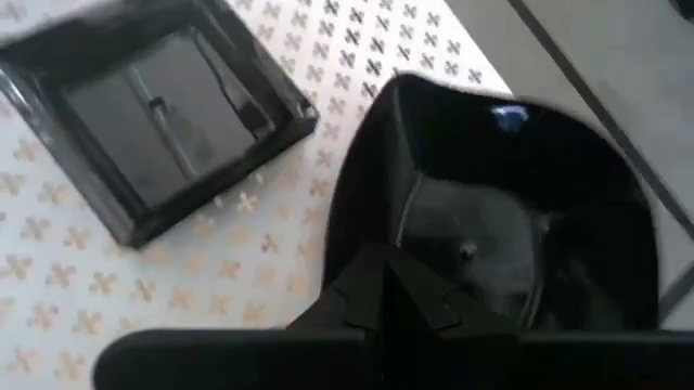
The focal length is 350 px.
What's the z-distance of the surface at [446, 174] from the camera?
Somewhere near 13.2 cm.
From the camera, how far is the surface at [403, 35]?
Somewhere near 15.2 cm.
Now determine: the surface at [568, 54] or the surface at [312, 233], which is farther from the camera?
That's the surface at [568, 54].
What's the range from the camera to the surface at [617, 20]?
167.7 cm.
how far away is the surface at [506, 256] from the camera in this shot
Around 13.0 cm.
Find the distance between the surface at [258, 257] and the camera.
It's 11.5 cm away.
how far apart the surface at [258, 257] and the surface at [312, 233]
I get 2.0 cm.
